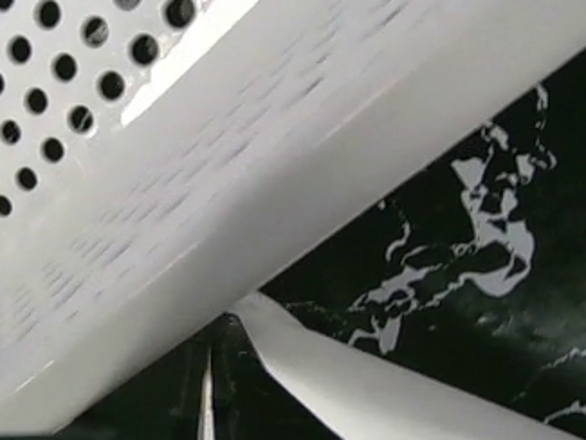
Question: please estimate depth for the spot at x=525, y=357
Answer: 16.0 cm.

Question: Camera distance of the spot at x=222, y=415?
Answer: 9.3 cm.

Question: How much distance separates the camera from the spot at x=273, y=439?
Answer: 8.2 cm.

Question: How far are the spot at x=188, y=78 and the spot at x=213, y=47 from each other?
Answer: 0.9 cm.

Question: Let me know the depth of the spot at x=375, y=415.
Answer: 15.2 cm.

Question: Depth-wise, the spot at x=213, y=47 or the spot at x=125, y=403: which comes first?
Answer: The spot at x=125, y=403.

